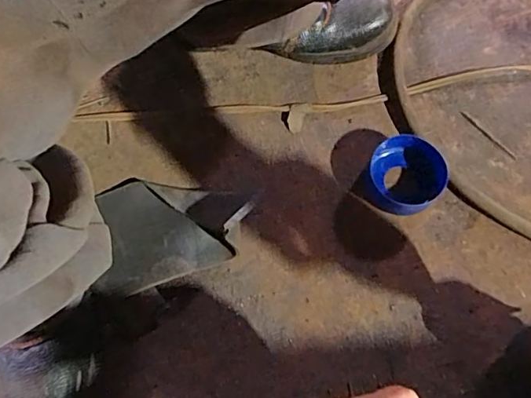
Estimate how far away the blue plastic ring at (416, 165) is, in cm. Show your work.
Endpoints: (364, 174), (448, 174)
True span ≈ 8.9 cm
Apparent span = 448 - 364 = 84 px
Focal length ≈ 490 px
Distance from the camera = focal length · true span / apparent span = 490 · 8.9 / 84 = 51.9 cm
